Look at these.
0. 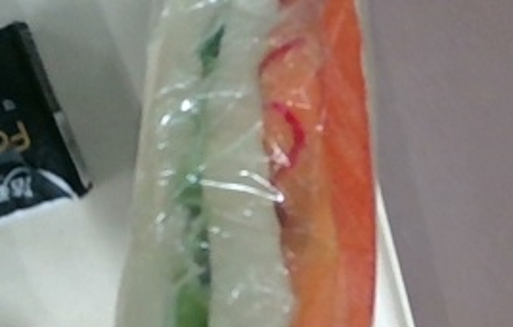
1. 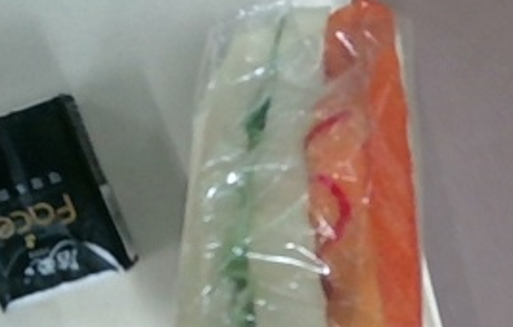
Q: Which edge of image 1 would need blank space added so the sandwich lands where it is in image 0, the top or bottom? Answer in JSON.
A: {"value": "bottom"}
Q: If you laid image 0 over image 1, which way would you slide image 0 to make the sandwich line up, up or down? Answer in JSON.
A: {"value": "down"}
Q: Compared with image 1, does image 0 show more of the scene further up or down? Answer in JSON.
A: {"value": "down"}
